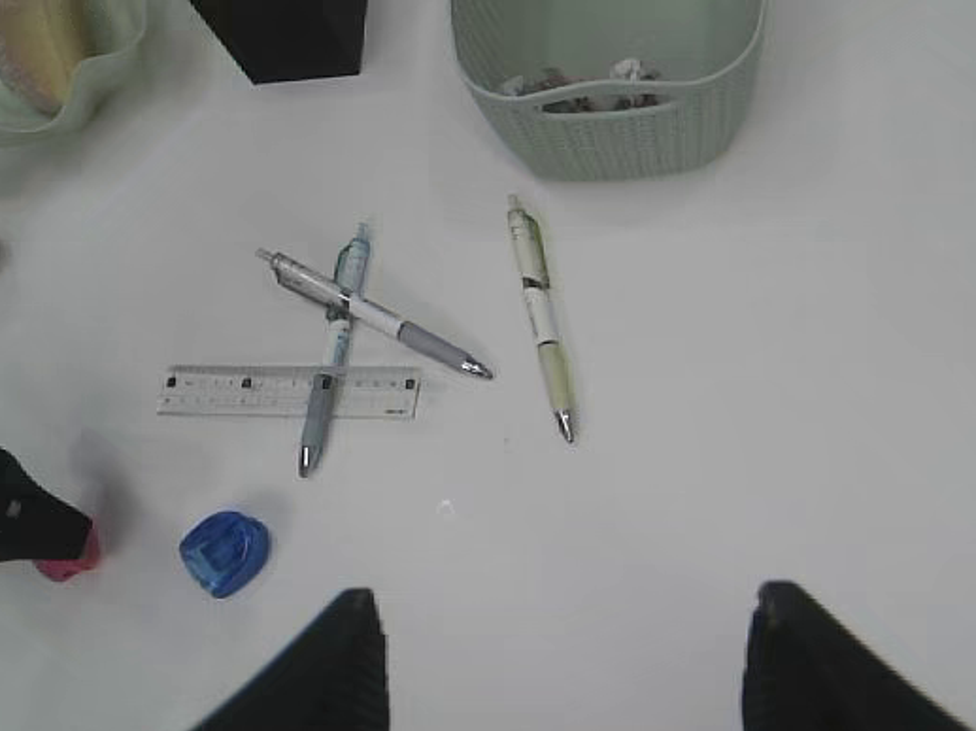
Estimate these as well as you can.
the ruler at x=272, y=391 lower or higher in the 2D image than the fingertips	higher
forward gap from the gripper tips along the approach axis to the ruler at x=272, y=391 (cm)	38.0
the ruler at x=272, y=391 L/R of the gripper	left
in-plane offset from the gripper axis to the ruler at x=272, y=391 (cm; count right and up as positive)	-15.2, -12.7
